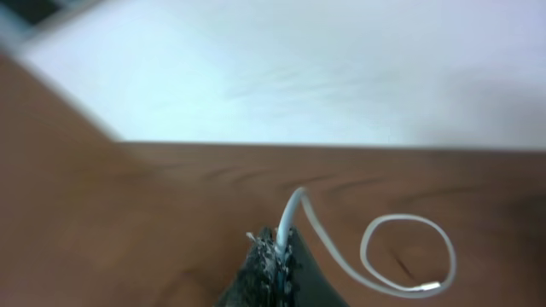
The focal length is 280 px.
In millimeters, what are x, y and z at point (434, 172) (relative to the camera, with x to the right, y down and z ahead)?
(242, 30, 406)

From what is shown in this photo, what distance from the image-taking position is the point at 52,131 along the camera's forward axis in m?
0.822

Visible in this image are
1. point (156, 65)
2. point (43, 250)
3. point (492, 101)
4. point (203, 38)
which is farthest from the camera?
point (43, 250)

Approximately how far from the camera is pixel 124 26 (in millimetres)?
465

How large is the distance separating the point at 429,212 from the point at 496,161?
0.119 meters

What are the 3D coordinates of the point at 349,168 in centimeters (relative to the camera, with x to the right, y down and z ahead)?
(13.4, 2.7, 47.0)

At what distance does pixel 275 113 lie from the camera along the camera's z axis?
1.609 feet

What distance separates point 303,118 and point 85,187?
691 millimetres

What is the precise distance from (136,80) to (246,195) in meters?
0.338

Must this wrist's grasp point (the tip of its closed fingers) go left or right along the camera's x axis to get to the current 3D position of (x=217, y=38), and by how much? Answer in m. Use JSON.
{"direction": "left", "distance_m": 0.078}

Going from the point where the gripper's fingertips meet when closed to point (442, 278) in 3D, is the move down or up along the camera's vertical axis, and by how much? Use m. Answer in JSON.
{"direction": "down", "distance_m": 0.113}

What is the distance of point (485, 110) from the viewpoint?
1.102 ft

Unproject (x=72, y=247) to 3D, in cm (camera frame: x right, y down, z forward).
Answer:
(-46.2, 22.2, 63.8)

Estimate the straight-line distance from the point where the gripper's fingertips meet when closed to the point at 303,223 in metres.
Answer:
0.357

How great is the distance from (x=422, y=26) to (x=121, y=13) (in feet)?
1.446

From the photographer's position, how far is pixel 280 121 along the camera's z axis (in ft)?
1.640

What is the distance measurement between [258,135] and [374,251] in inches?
11.95

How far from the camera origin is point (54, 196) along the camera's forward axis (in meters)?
0.827

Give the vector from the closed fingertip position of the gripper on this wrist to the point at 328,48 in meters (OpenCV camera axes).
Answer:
(0.074, -0.168, 0.257)

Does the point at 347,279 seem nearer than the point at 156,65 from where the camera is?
Yes

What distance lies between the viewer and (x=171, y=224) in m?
0.557

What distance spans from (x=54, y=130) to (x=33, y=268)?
0.396 m

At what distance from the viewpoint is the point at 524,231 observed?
318mm

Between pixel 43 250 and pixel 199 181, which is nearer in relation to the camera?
pixel 199 181

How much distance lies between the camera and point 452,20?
27.7cm

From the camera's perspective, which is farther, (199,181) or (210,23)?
(199,181)

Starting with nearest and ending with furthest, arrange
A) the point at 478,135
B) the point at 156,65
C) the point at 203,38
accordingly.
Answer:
the point at 478,135, the point at 203,38, the point at 156,65
